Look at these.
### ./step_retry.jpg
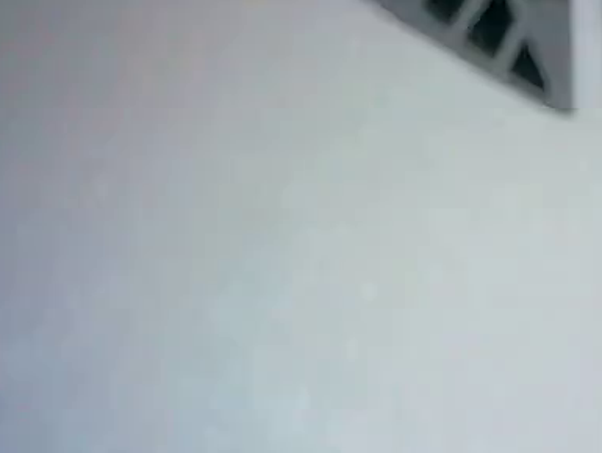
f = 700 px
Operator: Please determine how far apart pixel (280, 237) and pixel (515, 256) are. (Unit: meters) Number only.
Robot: 0.063
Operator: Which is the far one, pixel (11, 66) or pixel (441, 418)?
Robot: pixel (441, 418)
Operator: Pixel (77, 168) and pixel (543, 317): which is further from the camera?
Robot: pixel (543, 317)
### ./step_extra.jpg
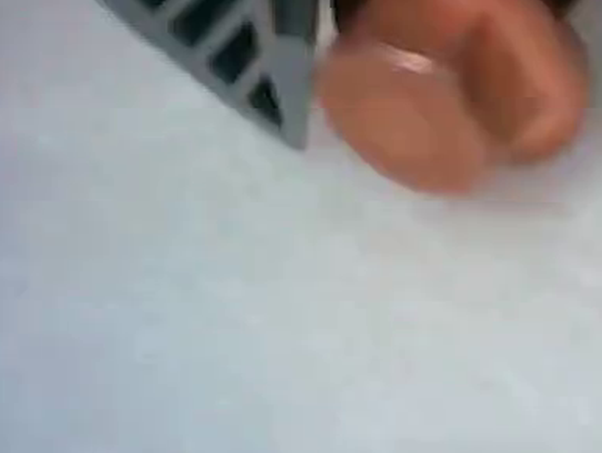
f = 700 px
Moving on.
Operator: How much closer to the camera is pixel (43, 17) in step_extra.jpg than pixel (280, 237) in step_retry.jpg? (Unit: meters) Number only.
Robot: 0.047
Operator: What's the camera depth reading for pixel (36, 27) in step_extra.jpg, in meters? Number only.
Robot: 0.121
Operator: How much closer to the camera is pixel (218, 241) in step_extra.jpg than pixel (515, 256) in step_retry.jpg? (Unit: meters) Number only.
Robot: 0.049
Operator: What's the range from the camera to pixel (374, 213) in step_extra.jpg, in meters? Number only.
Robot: 0.134
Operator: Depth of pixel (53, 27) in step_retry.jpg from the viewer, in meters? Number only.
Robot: 0.141
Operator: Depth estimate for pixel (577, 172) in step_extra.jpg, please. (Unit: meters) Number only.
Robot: 0.135
